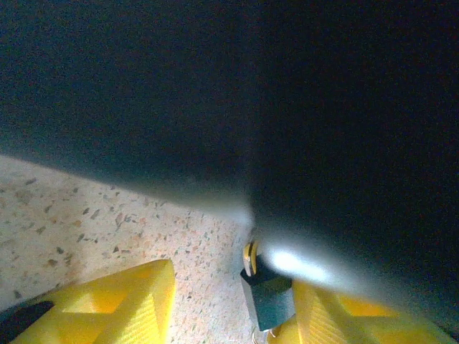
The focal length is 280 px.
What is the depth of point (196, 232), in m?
0.13
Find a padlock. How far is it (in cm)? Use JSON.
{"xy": [268, 292], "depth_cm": 9.4}
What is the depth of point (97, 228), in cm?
7.9
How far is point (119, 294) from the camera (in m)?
0.07
